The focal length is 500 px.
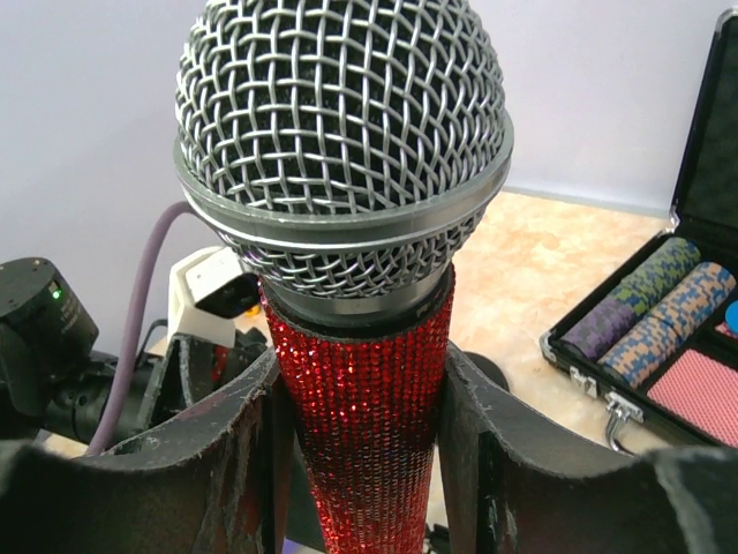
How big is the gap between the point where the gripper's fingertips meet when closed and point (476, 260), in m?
0.542

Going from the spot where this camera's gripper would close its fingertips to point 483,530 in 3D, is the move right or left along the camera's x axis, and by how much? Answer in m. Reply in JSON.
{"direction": "right", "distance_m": 0.019}

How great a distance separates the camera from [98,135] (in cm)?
72.3

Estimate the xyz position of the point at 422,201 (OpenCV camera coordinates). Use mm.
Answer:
(7, -10, 68)

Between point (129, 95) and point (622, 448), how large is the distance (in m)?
0.770

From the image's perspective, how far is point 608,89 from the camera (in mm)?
579

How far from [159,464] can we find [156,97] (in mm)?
816

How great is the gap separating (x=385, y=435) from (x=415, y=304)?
3.6 cm

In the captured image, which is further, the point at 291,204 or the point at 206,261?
the point at 206,261

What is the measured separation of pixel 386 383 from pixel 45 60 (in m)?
0.772

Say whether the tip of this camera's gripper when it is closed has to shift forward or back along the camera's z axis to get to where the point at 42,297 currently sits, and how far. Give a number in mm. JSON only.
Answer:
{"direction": "forward", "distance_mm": 118}

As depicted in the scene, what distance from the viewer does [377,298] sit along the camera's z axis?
8.2 cm

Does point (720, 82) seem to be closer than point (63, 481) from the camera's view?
No

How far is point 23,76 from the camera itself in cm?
65.0

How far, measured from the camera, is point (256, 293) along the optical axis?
1.025 ft

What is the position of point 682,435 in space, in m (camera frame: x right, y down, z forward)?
(0.244, 0.124, 0.378)

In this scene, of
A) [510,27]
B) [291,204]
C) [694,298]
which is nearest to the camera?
[291,204]

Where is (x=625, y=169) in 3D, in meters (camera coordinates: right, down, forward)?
(0.331, -0.139, 0.632)

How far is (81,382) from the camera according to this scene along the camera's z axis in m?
0.294

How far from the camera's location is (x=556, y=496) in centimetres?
5.0

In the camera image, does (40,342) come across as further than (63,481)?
Yes

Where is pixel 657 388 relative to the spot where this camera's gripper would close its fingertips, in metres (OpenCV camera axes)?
(0.252, 0.076, 0.276)

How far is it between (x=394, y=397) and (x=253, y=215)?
0.051m

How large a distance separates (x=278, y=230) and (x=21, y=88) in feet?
2.520

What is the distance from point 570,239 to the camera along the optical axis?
63.3cm

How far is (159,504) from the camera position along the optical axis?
0.168 ft

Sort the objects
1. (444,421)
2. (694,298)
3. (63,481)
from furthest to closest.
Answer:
(694,298) → (444,421) → (63,481)
